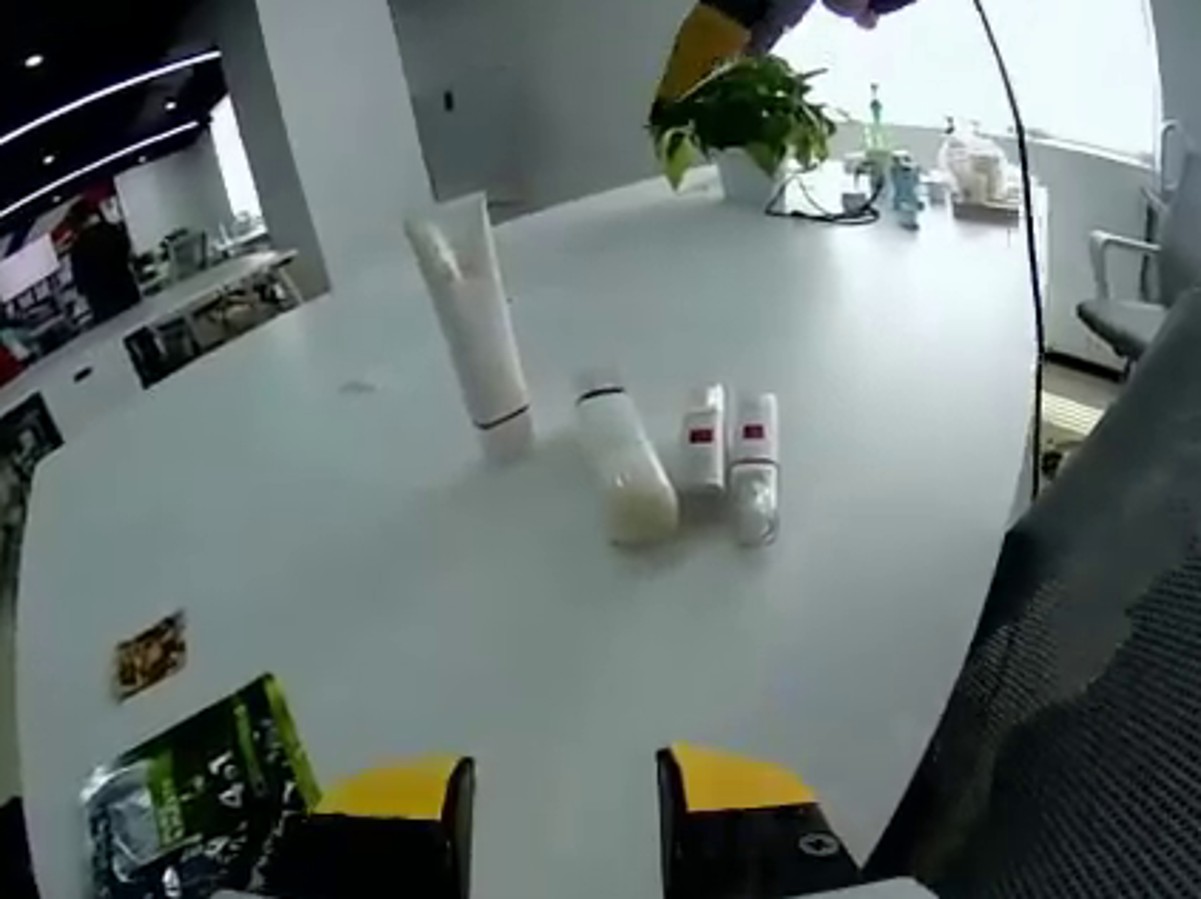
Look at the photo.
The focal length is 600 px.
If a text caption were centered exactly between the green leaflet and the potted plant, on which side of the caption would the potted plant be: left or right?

right

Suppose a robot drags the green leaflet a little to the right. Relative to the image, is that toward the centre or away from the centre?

toward the centre

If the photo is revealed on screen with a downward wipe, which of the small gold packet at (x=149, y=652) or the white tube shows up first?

the white tube

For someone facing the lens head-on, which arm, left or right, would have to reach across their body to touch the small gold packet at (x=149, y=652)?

left

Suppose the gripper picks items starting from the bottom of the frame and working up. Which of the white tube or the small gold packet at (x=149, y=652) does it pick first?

the small gold packet

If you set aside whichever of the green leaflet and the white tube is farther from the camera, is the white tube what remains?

no

